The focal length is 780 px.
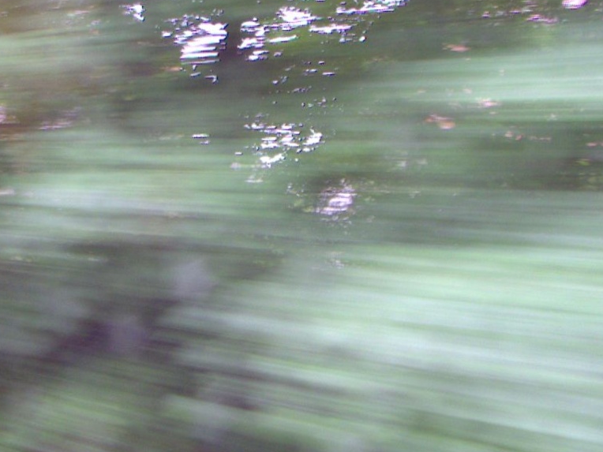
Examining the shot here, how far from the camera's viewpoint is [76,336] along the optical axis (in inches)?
208

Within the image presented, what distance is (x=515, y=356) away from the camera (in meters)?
1.86

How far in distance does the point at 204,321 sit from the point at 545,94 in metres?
2.27

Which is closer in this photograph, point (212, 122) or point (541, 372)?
point (541, 372)

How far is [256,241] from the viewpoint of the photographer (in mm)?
3325

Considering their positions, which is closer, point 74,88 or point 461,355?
point 461,355

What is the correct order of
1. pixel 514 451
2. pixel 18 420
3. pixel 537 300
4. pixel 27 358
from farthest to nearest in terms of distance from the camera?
pixel 27 358, pixel 18 420, pixel 514 451, pixel 537 300

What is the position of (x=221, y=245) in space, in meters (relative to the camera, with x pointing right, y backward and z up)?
(-0.34, -3.21, -0.08)

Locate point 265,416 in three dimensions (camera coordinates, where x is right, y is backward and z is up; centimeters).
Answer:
(-20, -422, -101)

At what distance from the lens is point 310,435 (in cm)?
358

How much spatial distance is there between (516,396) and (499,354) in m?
0.11

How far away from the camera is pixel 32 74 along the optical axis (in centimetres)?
366

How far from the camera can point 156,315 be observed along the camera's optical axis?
3862 mm

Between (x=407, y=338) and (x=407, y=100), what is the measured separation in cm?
105

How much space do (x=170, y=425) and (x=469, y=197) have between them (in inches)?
67.8

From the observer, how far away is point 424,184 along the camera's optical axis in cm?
319

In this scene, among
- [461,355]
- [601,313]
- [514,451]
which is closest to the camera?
[461,355]

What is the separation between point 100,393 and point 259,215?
109 centimetres

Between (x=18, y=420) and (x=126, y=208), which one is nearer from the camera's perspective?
(x=126, y=208)

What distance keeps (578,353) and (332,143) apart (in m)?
2.02

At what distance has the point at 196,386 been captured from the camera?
4580 mm

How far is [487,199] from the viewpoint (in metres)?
2.76

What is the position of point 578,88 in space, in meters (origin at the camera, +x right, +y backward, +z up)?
(0.69, -2.08, 0.32)
